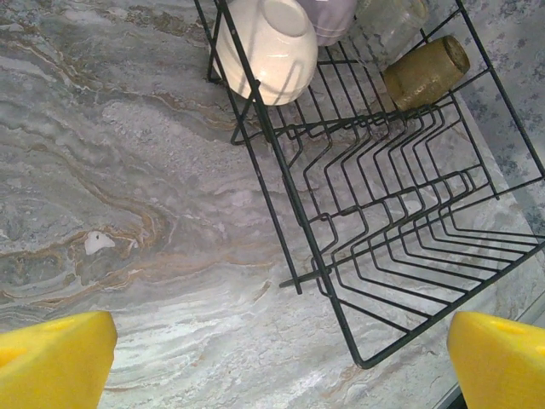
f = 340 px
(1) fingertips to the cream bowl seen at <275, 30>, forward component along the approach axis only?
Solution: 26.4cm
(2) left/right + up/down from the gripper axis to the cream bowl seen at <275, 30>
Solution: left 0.5cm, up 8.4cm
